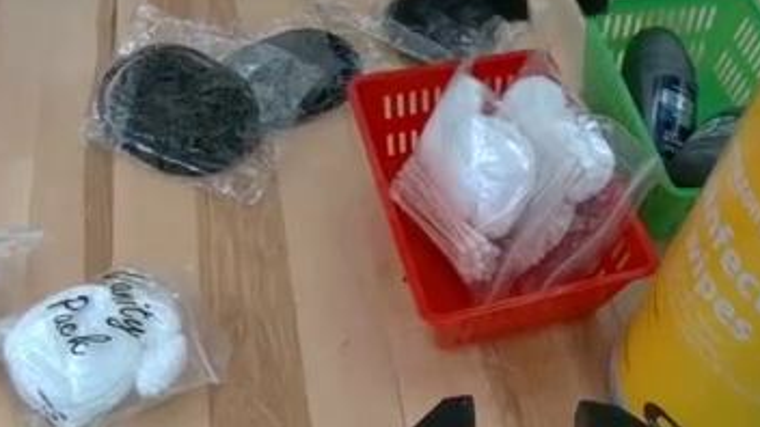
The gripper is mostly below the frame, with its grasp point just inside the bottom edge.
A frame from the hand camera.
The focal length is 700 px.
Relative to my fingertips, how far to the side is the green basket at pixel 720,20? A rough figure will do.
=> 6 inches right
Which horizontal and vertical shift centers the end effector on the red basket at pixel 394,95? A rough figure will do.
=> 2 inches left; 1 inch up
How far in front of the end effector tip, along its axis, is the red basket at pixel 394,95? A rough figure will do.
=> 12 inches
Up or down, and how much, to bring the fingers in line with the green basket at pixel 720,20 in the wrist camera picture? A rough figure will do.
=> 3 inches up
